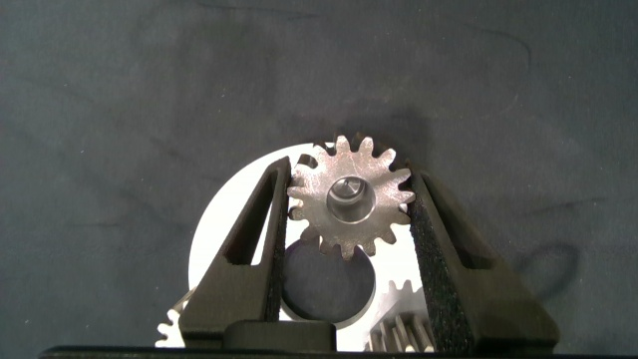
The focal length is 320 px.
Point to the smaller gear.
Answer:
(350, 195)

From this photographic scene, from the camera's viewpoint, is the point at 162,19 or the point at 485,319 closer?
the point at 485,319

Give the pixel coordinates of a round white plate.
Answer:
(228, 222)

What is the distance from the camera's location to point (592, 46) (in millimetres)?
152

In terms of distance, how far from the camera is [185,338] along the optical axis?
0.07m

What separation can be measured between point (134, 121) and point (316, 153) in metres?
0.12

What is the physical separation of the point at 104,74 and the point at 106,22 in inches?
1.02

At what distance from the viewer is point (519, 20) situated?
153 millimetres

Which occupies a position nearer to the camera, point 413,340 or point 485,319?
point 485,319

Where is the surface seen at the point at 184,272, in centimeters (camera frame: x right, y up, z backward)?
(-7.2, -5.0, -17.2)

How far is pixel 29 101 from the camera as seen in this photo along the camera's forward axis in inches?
6.68

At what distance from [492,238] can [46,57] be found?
0.814ft

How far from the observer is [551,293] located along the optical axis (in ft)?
0.54

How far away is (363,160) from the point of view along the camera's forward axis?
0.10 meters

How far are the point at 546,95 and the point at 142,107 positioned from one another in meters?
0.20

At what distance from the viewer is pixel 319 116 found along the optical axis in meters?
0.16

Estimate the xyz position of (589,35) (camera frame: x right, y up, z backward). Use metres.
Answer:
(0.128, 0.068, -0.151)

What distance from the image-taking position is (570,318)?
0.16 metres
